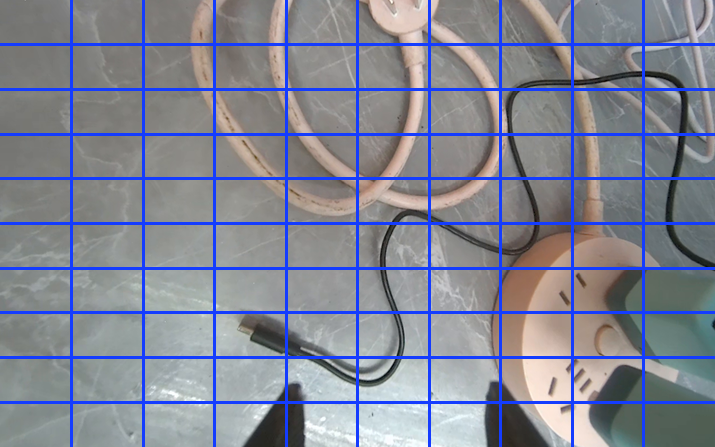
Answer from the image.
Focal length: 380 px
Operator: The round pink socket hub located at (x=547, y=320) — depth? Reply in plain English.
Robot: Close to 181 millimeters.
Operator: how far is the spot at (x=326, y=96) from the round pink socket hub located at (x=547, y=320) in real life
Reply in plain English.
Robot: Around 152 millimeters, point to point.
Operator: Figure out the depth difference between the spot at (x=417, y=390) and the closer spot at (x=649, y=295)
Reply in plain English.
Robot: Something like 38 millimeters.
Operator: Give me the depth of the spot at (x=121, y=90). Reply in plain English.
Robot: 176 millimeters, roughly.
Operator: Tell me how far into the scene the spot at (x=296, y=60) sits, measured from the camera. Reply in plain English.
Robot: Approximately 186 millimeters.
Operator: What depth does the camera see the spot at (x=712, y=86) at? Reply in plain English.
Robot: It's roughly 229 millimeters from the lens.
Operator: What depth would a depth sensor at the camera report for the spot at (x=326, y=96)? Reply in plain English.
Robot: Estimated at 189 millimeters.
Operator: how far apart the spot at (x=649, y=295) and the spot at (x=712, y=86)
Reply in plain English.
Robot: 174 millimeters
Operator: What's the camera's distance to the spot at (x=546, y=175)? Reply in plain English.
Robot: 211 millimeters from the camera.
